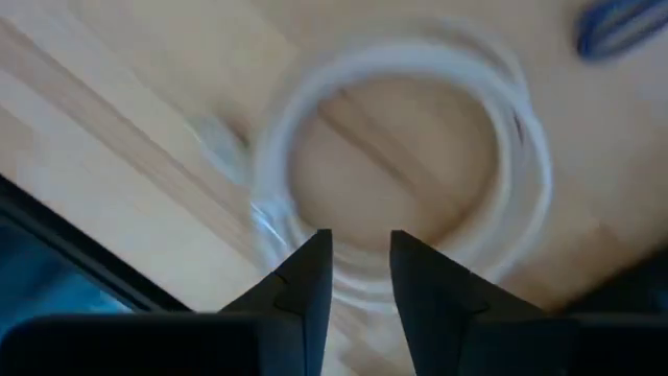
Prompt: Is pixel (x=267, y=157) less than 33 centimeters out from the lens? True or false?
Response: true

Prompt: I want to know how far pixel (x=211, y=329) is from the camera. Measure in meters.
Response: about 0.034 meters

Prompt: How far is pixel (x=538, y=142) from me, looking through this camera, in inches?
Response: about 6.8 inches

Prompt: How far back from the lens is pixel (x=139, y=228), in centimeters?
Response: about 22.2 centimeters

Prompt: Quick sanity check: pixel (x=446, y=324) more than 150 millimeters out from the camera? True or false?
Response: false

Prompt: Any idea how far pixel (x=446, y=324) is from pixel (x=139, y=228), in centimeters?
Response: about 21.6 centimeters

